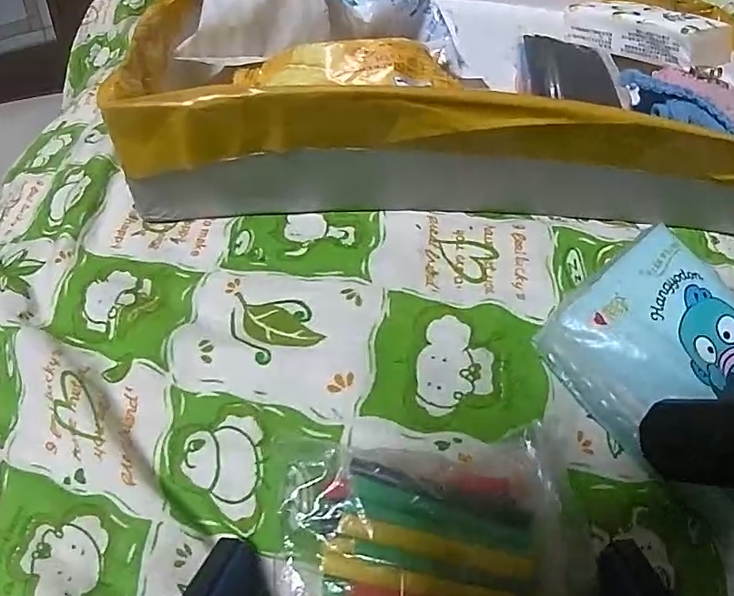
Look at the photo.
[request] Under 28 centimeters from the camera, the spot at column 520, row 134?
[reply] Yep.
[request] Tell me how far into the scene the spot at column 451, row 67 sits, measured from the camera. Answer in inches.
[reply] It's 8.7 inches away.
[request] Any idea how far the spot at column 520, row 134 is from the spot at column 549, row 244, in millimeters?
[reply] That's roughly 36 millimeters.
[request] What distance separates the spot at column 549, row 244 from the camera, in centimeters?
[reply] I'd estimate 16.2 centimeters.
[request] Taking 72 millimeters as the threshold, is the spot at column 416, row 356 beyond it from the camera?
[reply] Yep.
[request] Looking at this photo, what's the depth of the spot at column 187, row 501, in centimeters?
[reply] About 11.2 centimeters from the camera.
